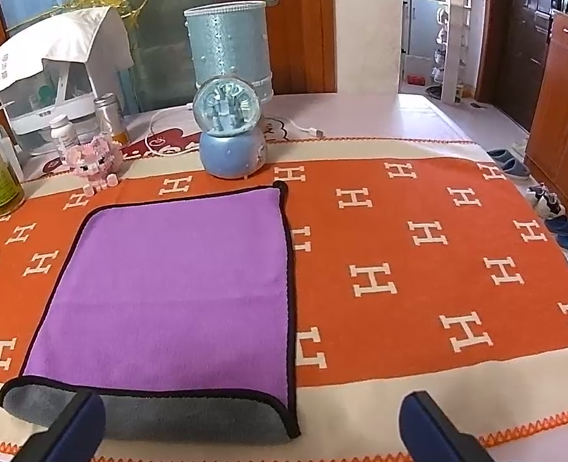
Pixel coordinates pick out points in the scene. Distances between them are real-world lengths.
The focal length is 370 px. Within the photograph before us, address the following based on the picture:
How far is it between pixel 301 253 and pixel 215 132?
0.225 m

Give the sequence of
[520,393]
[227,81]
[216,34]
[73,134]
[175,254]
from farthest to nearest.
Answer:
[73,134]
[216,34]
[227,81]
[175,254]
[520,393]

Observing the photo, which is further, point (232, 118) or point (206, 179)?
point (206, 179)

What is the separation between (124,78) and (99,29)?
0.183 metres

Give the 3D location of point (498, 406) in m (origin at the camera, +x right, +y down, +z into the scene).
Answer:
(0.202, 0.149, 0.270)

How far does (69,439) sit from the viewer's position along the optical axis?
7.5cm

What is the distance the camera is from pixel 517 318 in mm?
341

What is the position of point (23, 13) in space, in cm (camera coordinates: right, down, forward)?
(-61.8, -58.5, 63.3)

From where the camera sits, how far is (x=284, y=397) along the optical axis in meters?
0.289

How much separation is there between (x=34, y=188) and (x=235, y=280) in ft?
1.651

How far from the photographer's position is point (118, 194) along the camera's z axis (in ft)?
1.801

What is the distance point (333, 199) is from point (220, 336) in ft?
0.828

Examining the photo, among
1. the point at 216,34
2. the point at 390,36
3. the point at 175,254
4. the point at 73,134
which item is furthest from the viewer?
the point at 390,36

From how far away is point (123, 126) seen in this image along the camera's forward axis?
2.203ft

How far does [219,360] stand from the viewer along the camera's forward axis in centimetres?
31.8

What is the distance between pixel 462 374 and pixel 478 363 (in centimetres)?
2.3

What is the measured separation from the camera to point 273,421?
0.258 meters

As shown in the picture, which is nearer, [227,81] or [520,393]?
[520,393]

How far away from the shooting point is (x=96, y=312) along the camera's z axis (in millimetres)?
363

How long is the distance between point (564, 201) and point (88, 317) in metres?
2.205

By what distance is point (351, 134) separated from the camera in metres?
0.657

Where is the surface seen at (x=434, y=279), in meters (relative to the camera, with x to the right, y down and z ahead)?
(0.169, 0.050, 0.388)
